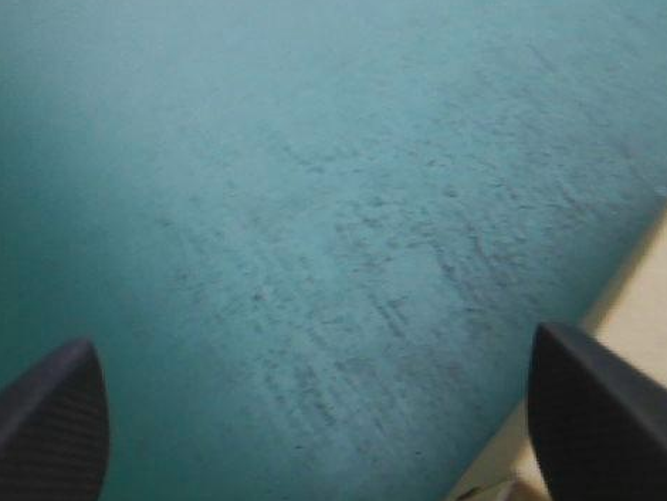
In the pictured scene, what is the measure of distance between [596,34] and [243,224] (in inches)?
11.32

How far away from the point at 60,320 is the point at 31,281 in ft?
0.109

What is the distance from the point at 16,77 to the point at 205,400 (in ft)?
0.897

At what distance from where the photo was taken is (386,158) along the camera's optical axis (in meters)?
0.476

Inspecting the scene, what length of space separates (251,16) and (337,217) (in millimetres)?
174

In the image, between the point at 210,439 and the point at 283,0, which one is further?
the point at 283,0

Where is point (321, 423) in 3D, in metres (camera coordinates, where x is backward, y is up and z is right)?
(-0.421, -0.101, -0.007)

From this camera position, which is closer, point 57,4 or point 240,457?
point 240,457

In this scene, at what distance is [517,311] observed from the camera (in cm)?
44.2

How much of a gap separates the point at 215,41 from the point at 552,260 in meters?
0.282

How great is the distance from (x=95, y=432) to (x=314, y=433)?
31.6 cm

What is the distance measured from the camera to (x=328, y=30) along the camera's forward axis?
1.669ft

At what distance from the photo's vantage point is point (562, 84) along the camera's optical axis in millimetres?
492

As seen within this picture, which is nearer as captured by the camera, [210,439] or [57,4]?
[210,439]

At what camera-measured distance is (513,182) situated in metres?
0.469

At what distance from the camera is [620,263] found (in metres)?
0.448

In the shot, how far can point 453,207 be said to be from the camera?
464 mm

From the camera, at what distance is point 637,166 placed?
47.2cm

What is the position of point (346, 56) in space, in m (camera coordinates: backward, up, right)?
(-0.501, 0.141, 0.010)

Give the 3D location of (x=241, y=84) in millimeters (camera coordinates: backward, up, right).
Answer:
(-495, 120, -66)

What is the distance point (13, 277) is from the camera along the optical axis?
0.450m
